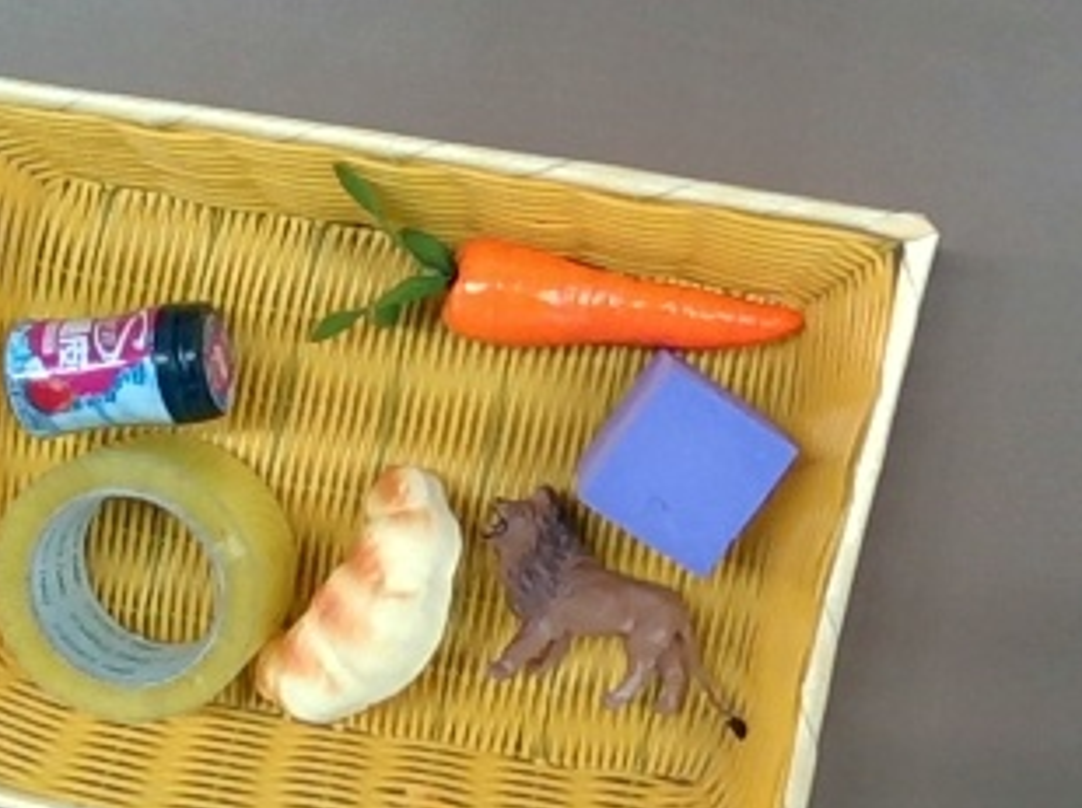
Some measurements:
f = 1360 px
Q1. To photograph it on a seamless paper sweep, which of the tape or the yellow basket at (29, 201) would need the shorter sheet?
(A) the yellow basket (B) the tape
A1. B

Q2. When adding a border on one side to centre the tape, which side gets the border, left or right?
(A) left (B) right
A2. A

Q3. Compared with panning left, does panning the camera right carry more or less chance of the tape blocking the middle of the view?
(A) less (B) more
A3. A

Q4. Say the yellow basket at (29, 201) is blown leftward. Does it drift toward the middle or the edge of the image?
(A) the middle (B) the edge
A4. B

